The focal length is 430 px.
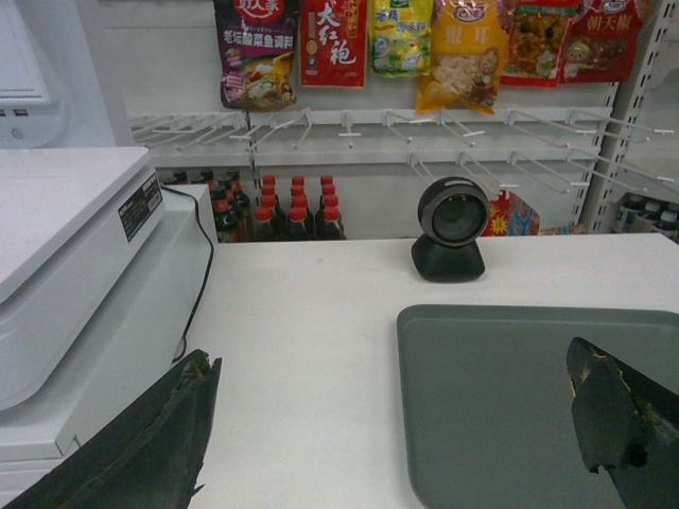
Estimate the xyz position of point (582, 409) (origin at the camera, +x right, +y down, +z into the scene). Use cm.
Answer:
(5.2, 3.3, 9.5)

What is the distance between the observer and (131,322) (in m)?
0.339

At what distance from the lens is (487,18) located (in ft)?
2.880

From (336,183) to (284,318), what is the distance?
64.3 centimetres

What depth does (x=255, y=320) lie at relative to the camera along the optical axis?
1.641 ft

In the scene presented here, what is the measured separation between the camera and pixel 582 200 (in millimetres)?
1165

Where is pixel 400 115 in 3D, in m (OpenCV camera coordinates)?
(0.117, -0.346, 0.997)

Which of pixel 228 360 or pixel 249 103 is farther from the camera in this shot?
pixel 249 103

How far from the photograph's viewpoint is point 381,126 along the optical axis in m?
1.019

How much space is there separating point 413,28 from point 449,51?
0.299 feet

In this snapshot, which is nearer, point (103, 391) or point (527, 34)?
point (103, 391)

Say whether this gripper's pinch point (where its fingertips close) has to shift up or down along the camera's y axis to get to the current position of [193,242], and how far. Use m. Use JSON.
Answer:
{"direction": "up", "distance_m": 0.047}

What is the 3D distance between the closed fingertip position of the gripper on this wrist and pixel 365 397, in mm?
323

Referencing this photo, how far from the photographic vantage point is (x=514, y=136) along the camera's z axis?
105.2cm

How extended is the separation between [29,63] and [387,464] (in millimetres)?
515

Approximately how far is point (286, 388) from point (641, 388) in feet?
1.208

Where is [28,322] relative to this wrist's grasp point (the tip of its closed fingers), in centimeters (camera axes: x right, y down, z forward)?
(-18.9, 1.1, 13.8)

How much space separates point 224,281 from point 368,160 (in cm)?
59.4

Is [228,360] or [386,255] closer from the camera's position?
[228,360]

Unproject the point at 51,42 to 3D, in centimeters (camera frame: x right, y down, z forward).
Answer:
(-30.6, -22.6, 43.6)

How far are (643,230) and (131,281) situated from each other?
3.807 feet

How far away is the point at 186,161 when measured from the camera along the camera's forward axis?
3.339ft

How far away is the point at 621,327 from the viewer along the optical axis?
1.615ft

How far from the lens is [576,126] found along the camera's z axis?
3.462 ft

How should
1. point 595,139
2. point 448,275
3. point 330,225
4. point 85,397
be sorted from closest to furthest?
point 85,397 → point 448,275 → point 330,225 → point 595,139

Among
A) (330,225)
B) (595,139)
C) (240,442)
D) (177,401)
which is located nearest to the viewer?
(177,401)

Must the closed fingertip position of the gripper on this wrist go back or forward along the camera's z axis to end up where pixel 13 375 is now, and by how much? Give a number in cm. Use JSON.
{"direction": "forward", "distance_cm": 13.1}
